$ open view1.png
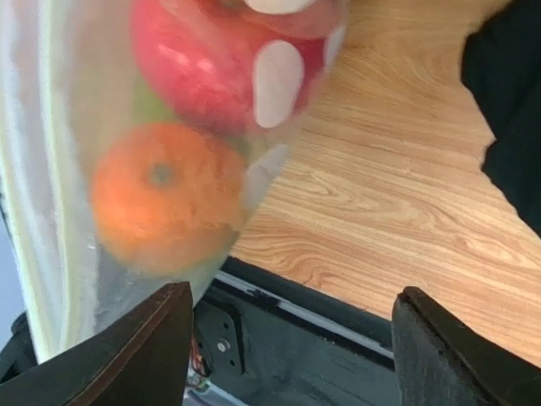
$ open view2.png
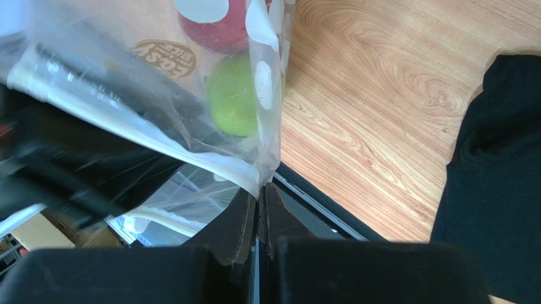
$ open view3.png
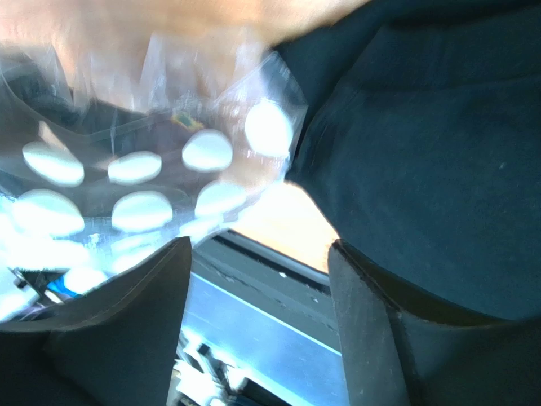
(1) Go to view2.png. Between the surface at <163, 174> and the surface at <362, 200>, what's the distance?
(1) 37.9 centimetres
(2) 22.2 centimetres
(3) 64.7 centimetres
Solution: (2)
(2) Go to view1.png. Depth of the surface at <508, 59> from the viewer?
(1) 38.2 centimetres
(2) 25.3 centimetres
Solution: (2)
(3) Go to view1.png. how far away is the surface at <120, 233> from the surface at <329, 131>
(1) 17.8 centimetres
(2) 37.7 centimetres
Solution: (1)
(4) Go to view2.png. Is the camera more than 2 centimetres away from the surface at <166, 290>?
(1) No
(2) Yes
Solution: (2)
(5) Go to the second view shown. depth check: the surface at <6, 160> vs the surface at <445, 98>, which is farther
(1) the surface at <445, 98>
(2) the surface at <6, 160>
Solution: (1)
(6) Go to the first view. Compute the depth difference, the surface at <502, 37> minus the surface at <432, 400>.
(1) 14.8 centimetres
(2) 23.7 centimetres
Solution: (1)
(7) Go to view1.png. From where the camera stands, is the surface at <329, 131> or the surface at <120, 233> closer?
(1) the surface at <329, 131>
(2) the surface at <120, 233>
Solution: (2)
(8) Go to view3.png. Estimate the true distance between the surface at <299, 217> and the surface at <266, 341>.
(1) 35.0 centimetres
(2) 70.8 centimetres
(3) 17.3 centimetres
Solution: (1)
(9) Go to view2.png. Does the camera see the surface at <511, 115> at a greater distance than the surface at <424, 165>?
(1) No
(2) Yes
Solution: (1)
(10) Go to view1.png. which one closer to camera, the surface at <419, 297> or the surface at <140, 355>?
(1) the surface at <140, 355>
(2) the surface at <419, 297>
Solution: (1)
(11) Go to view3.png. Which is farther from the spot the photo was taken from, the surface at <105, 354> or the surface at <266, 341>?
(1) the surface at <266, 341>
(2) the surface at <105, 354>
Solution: (1)
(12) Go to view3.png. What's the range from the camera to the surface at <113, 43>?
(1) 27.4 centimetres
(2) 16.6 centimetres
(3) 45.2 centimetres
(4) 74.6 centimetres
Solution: (1)
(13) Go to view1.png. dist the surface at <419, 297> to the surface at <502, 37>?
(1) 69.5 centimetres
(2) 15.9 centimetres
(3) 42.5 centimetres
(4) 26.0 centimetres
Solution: (2)
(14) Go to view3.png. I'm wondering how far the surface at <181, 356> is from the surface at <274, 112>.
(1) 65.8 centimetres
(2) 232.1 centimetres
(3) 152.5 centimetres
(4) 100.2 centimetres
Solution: (4)
